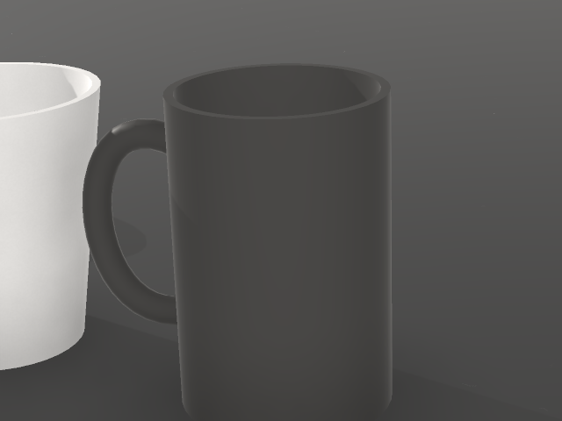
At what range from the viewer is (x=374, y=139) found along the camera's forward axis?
1.270 feet

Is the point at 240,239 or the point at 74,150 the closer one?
the point at 240,239

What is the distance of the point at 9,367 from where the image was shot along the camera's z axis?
0.460m

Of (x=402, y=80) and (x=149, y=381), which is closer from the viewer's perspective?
(x=149, y=381)

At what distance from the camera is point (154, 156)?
69.6 centimetres

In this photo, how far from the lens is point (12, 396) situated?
440mm

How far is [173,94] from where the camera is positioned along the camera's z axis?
40.4 centimetres

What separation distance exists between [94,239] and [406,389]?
0.115 meters

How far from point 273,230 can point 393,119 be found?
1.245 feet

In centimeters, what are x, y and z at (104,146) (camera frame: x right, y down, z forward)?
(-5.7, -2.1, 42.7)

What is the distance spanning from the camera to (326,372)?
39.8 cm

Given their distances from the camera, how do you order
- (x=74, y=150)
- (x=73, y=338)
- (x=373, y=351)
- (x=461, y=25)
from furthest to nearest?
1. (x=461, y=25)
2. (x=73, y=338)
3. (x=74, y=150)
4. (x=373, y=351)

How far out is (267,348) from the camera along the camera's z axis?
1.291 ft

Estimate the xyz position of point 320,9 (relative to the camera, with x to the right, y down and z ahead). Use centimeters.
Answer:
(3.3, -16.4, 107.3)

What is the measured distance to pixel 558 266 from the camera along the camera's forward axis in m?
0.534

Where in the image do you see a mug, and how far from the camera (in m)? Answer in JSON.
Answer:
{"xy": [267, 239], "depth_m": 0.382}

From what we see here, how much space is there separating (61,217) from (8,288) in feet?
0.097

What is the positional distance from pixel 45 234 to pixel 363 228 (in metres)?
0.117
